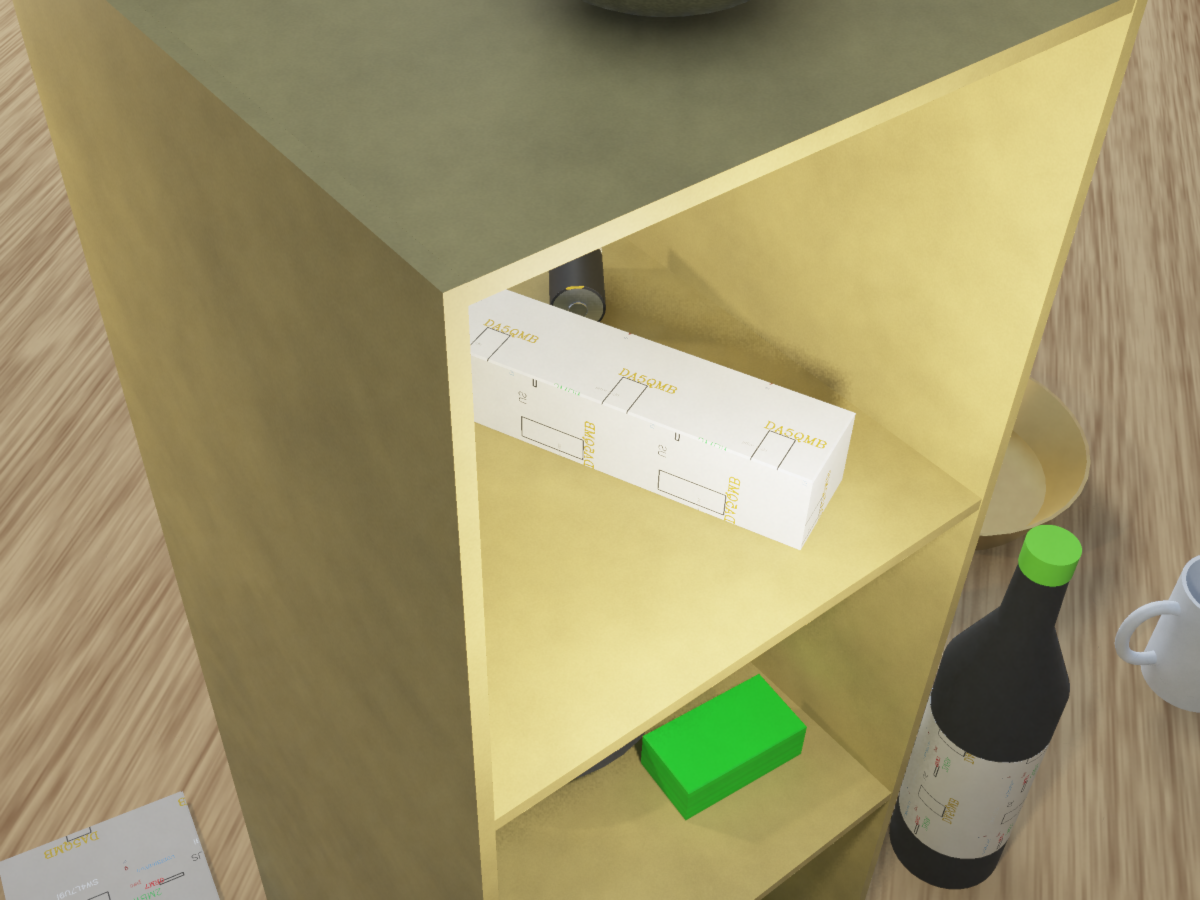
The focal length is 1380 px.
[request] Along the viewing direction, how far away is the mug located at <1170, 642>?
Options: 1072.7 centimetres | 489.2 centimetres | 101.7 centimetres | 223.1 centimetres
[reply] 101.7 centimetres
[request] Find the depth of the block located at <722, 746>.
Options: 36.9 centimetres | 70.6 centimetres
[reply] 70.6 centimetres
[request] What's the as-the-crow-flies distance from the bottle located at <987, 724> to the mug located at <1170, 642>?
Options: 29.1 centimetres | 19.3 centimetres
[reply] 29.1 centimetres
